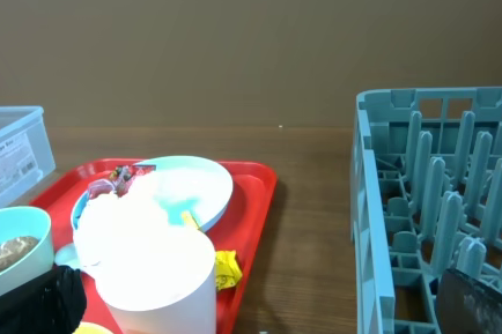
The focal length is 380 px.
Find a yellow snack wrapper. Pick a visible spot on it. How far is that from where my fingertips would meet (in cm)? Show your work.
Where the fingertips would meet: pixel (255, 285), depth ≈ 9.5 cm
Yellow snack wrapper: pixel (228, 268), depth ≈ 32.9 cm
Ahead = object depth - fingertip depth = 32.9 - 9.5 = 23.4 cm
Right of the fingertips ≈ -2.4 cm
Down from the fingertips ≈ 7.1 cm
Straight-line distance = √(ahead² + right² + down²) = √(23.4² + (-2.4)² + 7.1²) = 24.6 cm
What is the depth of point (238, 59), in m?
0.61
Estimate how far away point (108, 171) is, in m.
0.54
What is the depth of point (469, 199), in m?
0.38
